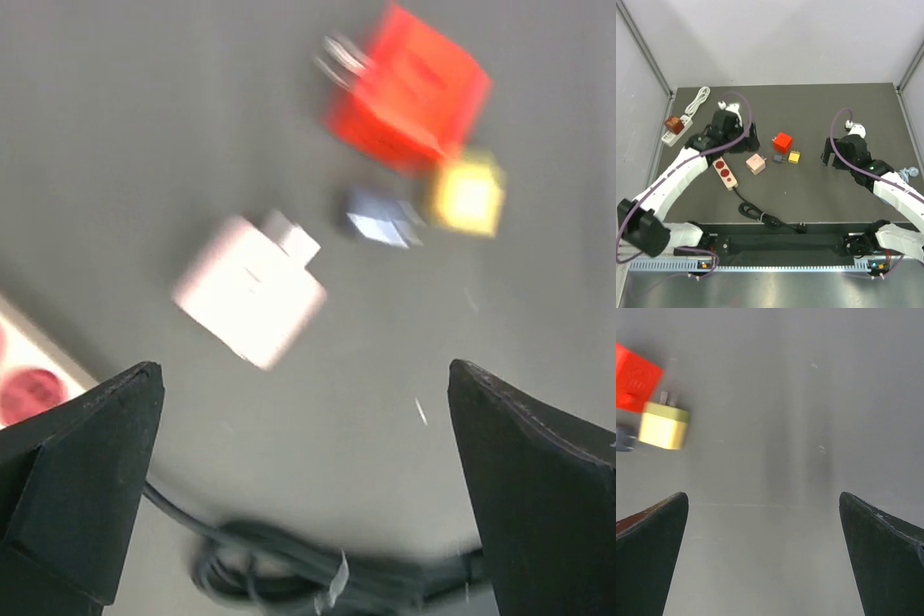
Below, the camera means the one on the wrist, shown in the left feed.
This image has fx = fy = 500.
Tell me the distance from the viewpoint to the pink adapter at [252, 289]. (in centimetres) 26.5 centimetres from the camera.
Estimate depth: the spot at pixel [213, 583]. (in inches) Maybe 12.8 inches.
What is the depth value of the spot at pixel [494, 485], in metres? Around 0.112 metres.
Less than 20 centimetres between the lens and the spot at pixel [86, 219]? No
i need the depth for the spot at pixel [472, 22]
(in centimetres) 34.6 centimetres from the camera.
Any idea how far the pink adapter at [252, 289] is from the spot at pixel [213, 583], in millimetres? 203 millimetres or so.
